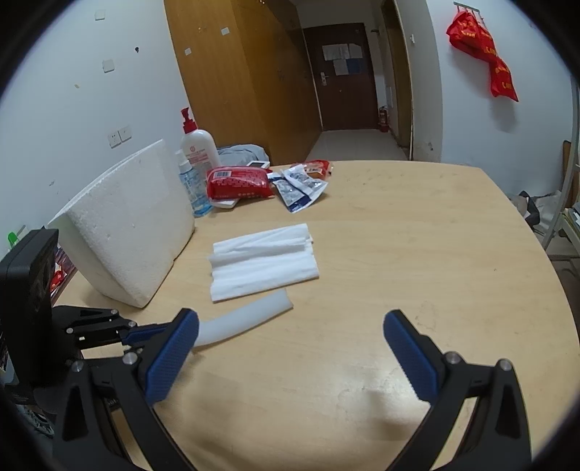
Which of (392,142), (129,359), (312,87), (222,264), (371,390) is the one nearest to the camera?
(129,359)

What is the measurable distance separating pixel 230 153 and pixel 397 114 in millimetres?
2207

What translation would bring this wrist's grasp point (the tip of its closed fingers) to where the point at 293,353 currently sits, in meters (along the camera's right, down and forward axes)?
(0.001, 0.051, 0.038)

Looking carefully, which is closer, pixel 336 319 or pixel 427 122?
pixel 336 319

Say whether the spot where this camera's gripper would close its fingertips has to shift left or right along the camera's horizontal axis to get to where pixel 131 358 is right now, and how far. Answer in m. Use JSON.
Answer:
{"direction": "left", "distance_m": 0.062}

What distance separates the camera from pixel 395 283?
7.73 inches

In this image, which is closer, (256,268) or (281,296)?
(281,296)

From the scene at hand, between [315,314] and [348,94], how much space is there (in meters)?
3.970

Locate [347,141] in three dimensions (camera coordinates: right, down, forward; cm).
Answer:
(84.0, -155.3, 292.9)

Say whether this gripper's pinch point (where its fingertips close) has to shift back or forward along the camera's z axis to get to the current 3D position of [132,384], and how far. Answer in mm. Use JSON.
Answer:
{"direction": "back", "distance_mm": 81}

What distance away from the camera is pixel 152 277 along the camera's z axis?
248 millimetres

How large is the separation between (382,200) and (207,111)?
1726 mm

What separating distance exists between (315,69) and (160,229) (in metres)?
3.963

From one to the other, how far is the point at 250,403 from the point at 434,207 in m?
0.325

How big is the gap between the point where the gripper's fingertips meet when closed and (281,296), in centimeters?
7.7

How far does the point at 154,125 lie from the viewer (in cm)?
114.7

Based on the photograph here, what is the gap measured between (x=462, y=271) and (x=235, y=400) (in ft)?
0.814

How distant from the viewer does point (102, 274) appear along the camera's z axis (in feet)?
0.651

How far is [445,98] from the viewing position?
87.2 centimetres

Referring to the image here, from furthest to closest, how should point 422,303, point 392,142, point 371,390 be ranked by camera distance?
point 392,142 > point 422,303 > point 371,390

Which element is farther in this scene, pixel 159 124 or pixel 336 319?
pixel 159 124

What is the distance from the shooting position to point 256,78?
1.287 metres

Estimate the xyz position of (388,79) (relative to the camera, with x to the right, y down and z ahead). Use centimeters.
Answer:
(142.3, -244.1, 232.8)

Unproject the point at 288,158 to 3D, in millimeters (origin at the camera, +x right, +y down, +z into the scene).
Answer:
(-21, -839, 1998)

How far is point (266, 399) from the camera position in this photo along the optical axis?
0.459ft

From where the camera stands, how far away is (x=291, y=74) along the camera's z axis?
1.990 m

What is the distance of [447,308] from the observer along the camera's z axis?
0.526 feet
